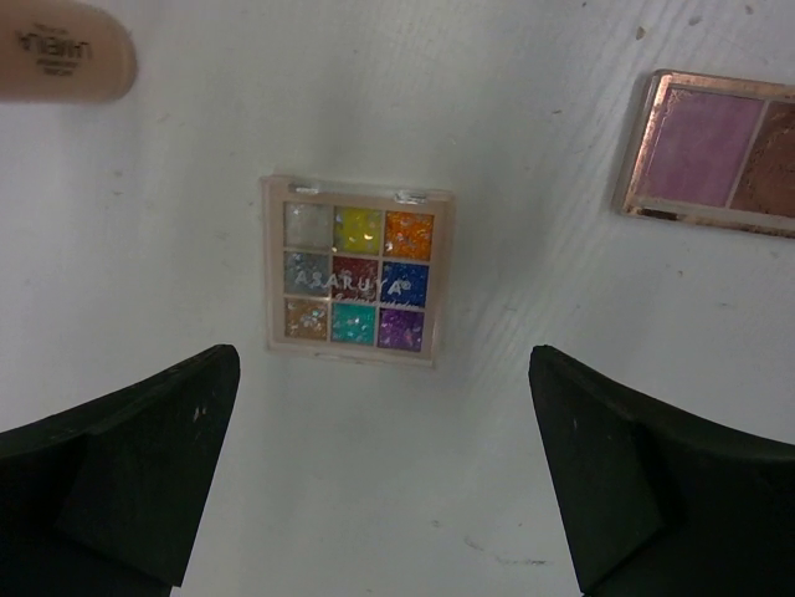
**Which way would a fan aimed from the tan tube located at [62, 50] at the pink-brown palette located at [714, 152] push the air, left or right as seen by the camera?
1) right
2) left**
1

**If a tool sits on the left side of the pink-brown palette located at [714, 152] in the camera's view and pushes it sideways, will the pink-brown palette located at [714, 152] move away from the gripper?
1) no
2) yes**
2

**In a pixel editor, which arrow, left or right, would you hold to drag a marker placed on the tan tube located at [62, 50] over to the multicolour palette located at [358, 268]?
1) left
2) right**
2

